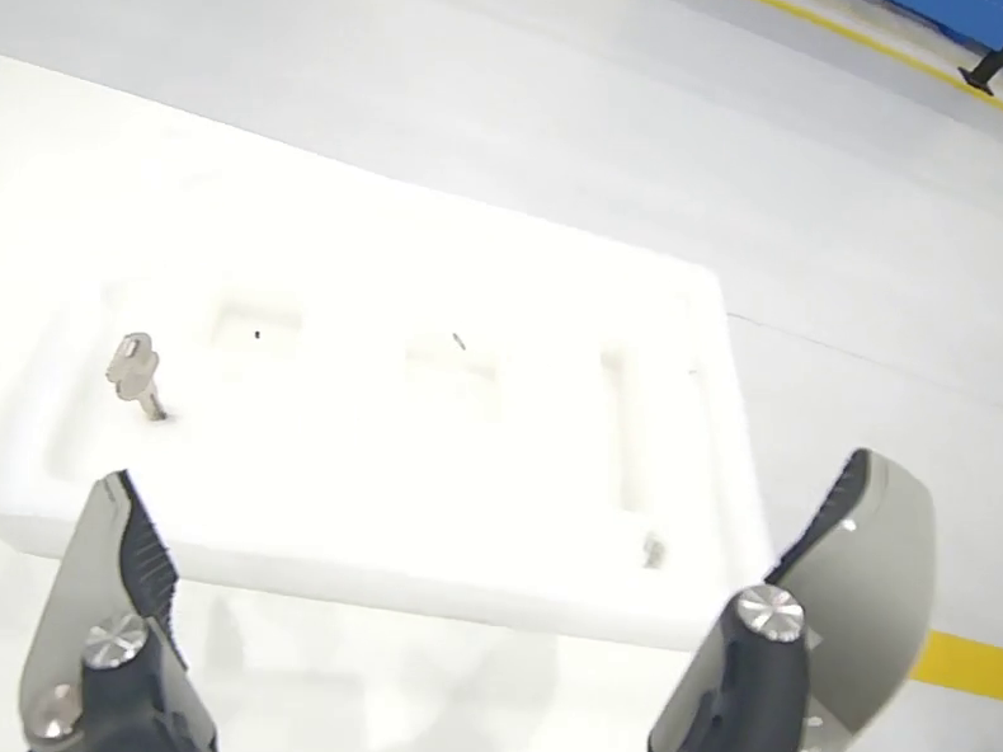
I want to know how far the white foam tray is from the camera. I need it in inches. Format: JSON
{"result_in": 9.7}
What is the longest measurement of the white foam tray in inches? Format: JSON
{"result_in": 11.4}
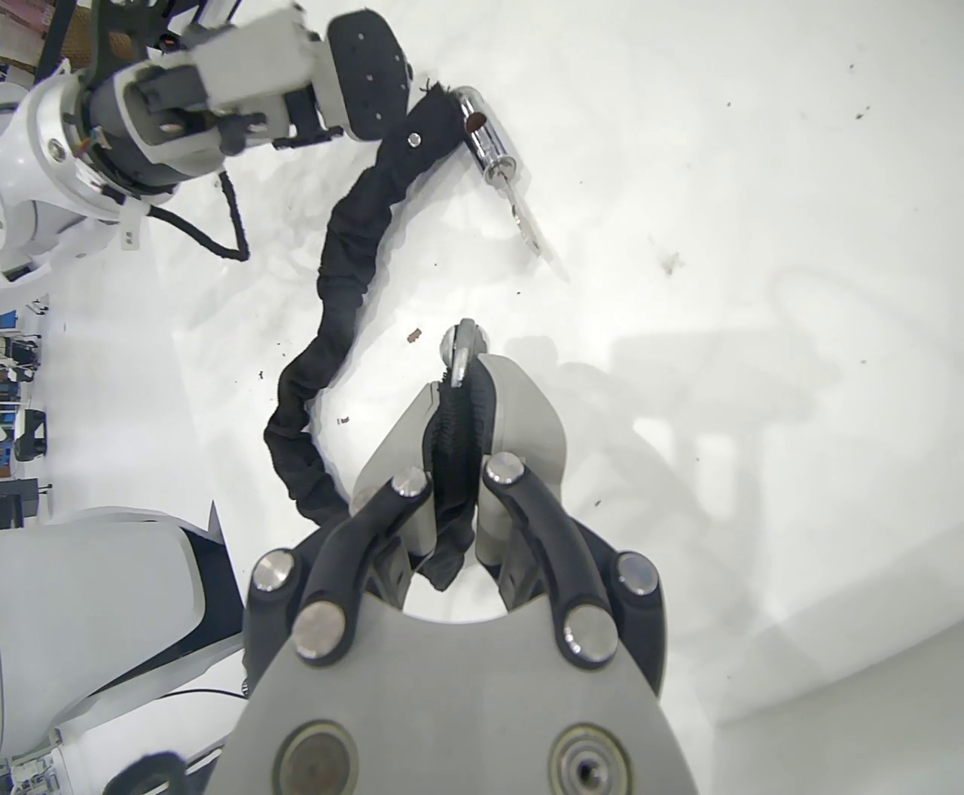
I want to know how far the silver cylinder at (483, 139) is from the camera. I need it in inches. Format: JSON
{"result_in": 6.7}
